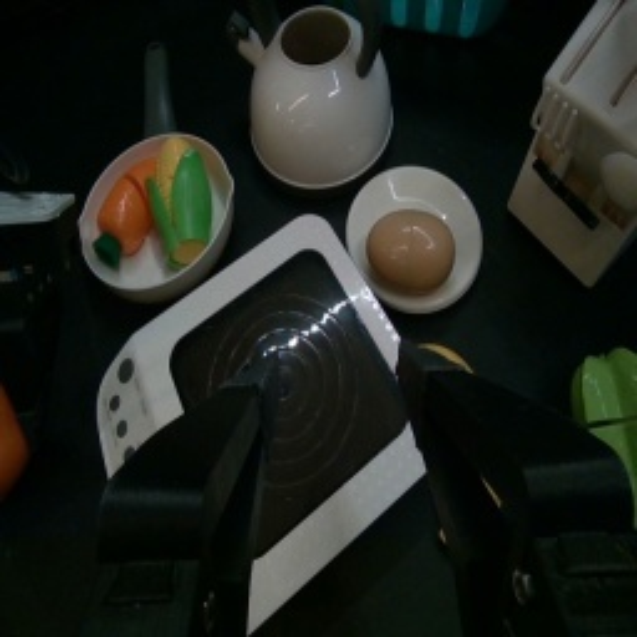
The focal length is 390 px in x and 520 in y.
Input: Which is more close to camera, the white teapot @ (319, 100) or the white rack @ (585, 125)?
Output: white rack
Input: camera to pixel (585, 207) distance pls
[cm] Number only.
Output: 20.1
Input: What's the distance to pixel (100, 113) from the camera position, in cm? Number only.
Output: 34.4
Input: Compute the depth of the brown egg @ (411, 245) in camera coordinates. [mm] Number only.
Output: 233
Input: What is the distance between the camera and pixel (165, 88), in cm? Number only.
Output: 30.8
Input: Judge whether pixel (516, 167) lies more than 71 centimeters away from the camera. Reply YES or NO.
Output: NO.
